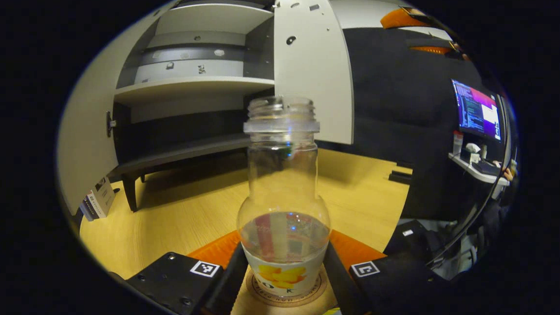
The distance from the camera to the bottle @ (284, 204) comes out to 0.08 meters.
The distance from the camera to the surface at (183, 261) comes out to 0.06 meters.
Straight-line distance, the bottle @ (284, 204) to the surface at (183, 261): 0.08 meters.
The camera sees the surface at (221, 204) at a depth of 0.34 meters.
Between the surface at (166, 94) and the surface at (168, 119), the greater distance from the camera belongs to the surface at (168, 119).
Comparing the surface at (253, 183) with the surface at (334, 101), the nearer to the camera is the surface at (253, 183).
